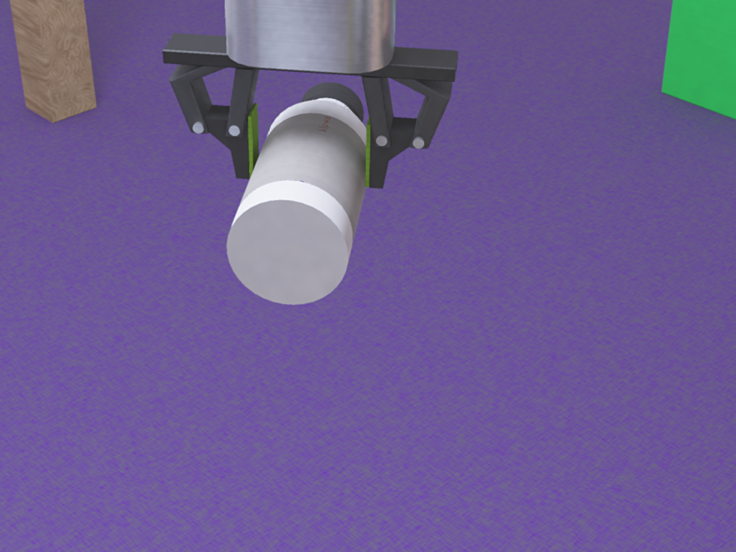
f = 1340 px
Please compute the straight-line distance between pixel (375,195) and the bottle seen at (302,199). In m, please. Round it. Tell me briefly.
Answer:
Best guess: 2.2 m.
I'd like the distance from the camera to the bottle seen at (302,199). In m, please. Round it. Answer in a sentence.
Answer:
That's 0.5 m.
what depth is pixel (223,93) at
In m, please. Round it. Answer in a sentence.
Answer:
It's roughly 3.1 m from the lens.
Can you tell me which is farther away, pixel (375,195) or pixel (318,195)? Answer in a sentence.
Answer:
Pixel (375,195), it's more distant.
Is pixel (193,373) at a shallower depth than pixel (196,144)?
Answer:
Yes
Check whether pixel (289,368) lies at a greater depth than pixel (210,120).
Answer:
Yes
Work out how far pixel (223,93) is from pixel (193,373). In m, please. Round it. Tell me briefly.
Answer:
About 1.1 m.
